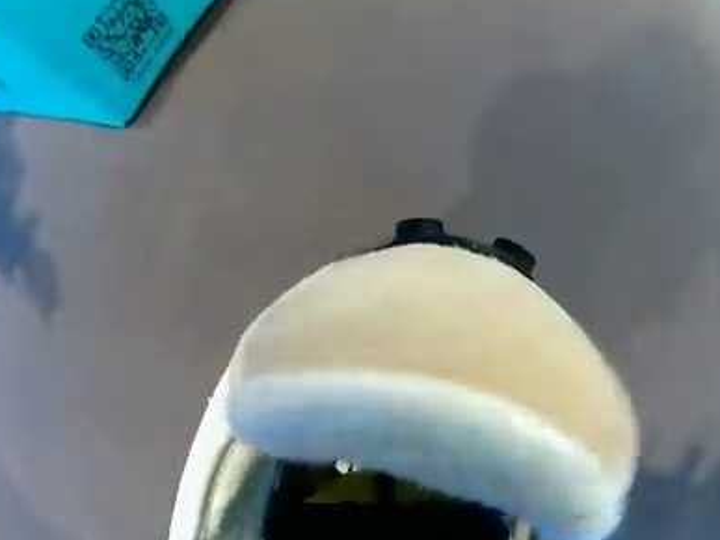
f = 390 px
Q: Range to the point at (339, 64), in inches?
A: About 6.5 inches.
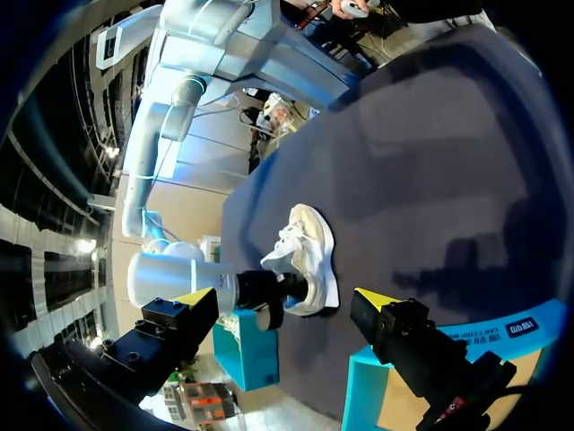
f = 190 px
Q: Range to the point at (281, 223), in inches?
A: About 25.9 inches.
